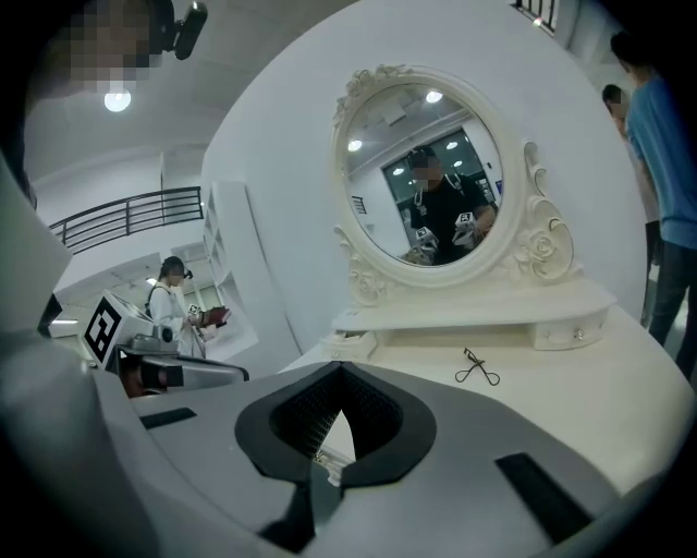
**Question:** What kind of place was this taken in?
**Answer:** A bright indoor room with white walls

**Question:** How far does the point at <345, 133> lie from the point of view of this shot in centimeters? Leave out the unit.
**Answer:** 45.2

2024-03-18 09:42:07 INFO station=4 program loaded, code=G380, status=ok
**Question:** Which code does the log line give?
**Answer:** G380

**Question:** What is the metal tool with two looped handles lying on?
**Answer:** It is lying on the top of the dressing table.

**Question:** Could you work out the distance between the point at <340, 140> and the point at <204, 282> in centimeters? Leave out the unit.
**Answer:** 367.9

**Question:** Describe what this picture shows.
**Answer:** A fisheye view from a gripper shows a dressing table with an ornate oval mirror in a bright room, with several people around.

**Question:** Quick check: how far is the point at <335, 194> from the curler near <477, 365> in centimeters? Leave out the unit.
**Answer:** 63.4

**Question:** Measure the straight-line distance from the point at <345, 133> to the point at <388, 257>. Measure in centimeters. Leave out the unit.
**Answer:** 45.3

